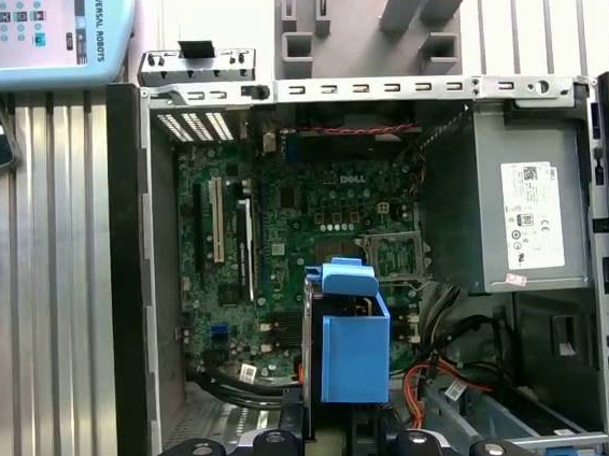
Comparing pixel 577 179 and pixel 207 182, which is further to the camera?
pixel 207 182

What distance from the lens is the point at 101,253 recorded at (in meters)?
0.45

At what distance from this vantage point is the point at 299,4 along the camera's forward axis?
0.46 metres

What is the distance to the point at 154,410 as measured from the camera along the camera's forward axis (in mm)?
282

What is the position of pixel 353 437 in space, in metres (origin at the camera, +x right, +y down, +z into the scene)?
(0.015, 0.064, 0.128)

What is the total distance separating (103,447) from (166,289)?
0.20 metres

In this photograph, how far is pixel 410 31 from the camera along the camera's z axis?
1.537 ft

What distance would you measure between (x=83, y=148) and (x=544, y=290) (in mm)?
490

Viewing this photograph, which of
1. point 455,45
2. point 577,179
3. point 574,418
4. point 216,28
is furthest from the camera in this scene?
point 216,28

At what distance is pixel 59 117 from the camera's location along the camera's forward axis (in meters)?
0.46

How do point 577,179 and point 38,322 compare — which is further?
point 38,322

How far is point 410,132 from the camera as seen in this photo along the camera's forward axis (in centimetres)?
31.6

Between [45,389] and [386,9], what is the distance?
0.53 m

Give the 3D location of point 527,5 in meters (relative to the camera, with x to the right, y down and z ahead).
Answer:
(0.256, -0.255, 0.481)

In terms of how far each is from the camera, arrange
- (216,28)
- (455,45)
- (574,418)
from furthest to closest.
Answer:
(216,28) > (455,45) > (574,418)

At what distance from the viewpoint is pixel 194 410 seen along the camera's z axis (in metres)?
0.41

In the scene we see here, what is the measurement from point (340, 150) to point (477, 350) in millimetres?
268

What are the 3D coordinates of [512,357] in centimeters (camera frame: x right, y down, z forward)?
(22.1, 13.7, 44.0)

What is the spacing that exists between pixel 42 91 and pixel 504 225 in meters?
0.48

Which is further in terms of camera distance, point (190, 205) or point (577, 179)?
point (190, 205)

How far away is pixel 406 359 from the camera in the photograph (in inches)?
17.21

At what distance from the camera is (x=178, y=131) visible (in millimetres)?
399

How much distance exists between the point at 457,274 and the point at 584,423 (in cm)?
14.6
